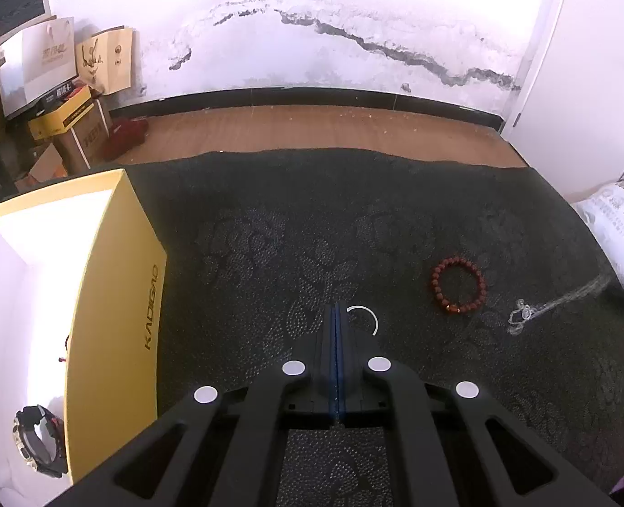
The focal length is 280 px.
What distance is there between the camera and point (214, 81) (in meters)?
1.181

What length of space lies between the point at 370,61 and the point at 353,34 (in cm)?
18.0

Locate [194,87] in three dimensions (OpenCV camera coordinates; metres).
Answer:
(-0.640, -0.862, 1.182)

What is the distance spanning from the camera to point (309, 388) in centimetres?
7.8

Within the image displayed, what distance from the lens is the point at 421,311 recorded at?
233 mm

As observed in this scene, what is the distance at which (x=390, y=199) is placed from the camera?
0.313 metres

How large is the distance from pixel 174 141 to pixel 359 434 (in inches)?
52.83

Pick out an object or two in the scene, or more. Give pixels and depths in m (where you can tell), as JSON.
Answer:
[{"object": "open yellow box", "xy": [115, 274], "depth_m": 0.147}, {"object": "silver chain", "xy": [522, 313]}, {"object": "black watch", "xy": [38, 440]}, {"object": "red bead bracelet", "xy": [458, 286]}, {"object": "dark patterned cloth", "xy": [283, 229], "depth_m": 0.277}, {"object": "thin white ring", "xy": [367, 317]}]

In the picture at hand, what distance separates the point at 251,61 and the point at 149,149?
65.6 centimetres

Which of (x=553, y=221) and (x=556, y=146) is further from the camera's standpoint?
(x=556, y=146)

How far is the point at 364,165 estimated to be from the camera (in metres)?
0.347

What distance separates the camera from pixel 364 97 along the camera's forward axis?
133.3 cm

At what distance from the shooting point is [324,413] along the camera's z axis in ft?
0.227

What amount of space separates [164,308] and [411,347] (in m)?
0.216

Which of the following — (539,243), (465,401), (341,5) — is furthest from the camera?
(341,5)

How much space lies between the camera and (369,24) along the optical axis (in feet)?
3.259

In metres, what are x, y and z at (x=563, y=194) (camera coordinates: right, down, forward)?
(1.363, -0.307, 1.024)

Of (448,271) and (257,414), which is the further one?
(448,271)
